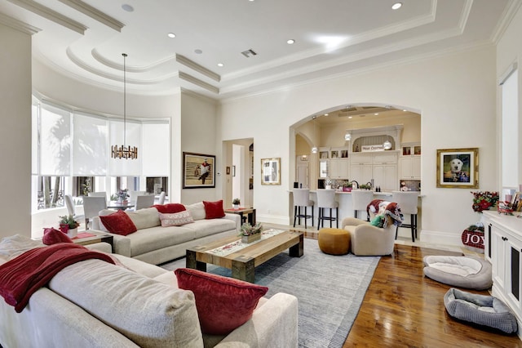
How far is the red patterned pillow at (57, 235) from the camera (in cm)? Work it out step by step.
Edge pixels: (42, 242), (71, 239)
Real size ≈ 26.2 cm
Size in the image = sqrt((71 - 42)^2 + (242 - 239)^2) = 29 px
Focal length ≈ 250 px
Depth = focal length * real size / size in the image = 250 * 26.2 / 29 = 225.9 cm
